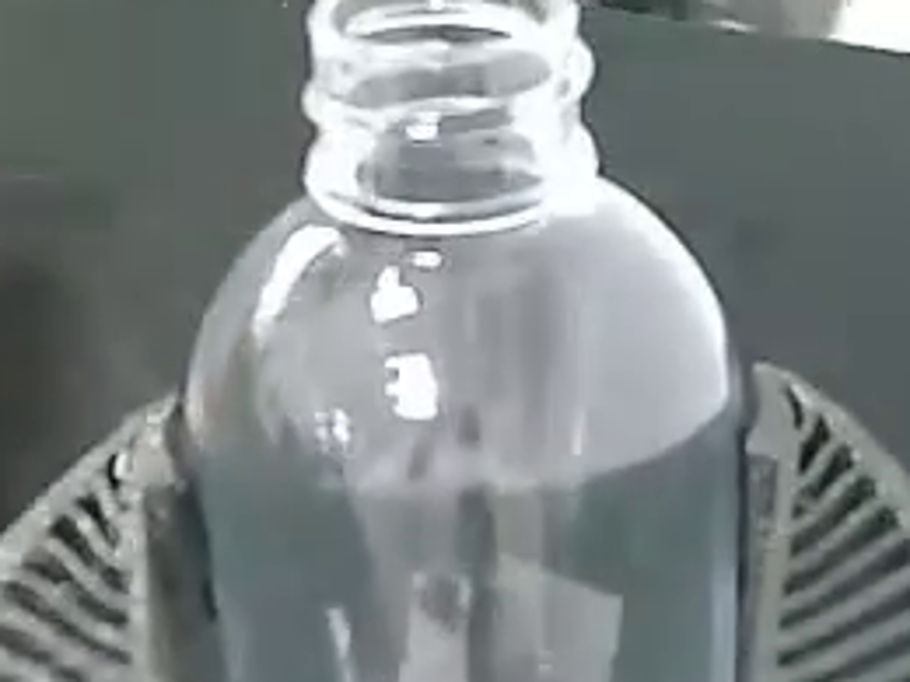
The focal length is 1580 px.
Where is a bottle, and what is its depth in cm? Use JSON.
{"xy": [463, 438], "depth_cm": 11.1}
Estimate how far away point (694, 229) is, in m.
0.407
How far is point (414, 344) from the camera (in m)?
0.112
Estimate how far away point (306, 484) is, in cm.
11.3
